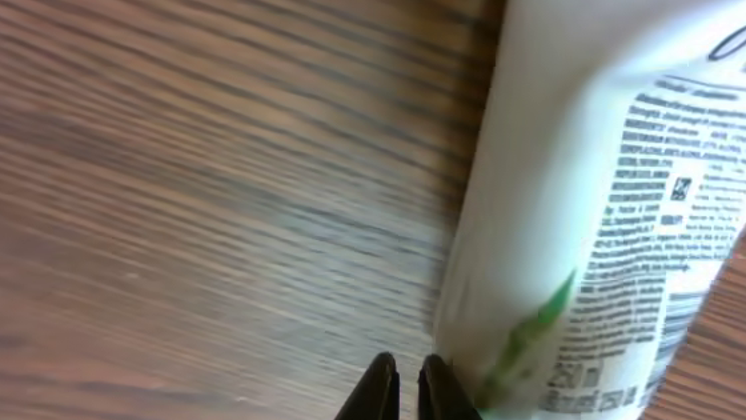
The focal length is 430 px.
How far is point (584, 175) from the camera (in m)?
0.090
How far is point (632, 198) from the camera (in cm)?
9.2
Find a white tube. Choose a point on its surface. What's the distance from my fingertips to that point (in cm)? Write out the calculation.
Where the fingertips would meet: at (405, 378), depth ≈ 9.5 cm
White tube: at (610, 208), depth ≈ 9.2 cm
Forward = object depth - fingertip depth = 9.2 - 9.5 = -0.3 cm
Right of the fingertips ≈ 4.4 cm
Down from the fingertips ≈ -3.7 cm
Straight-line distance = sqrt(forward^2 + right^2 + down^2) = sqrt((-0.3)^2 + 4.4^2 + (-3.7)^2) = 5.8 cm
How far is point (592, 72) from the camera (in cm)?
8.4
